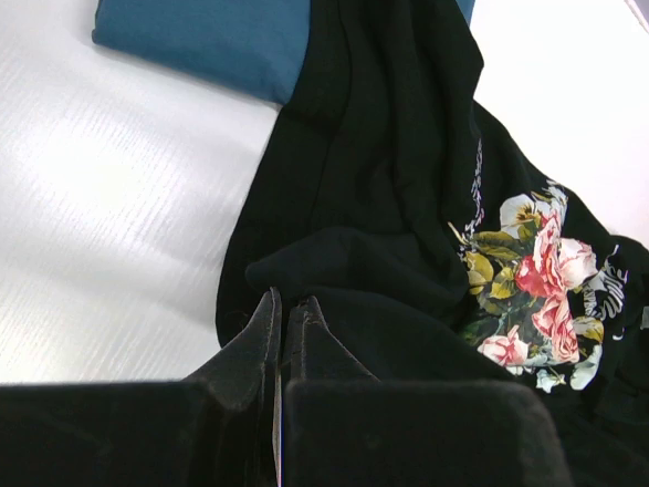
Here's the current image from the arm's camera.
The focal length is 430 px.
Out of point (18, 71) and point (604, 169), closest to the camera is point (18, 71).
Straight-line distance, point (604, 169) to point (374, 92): 32.9 cm.
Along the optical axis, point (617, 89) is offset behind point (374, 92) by 18.3 cm.
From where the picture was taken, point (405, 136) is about 33.0 cm away.
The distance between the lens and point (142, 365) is 28.2 cm.
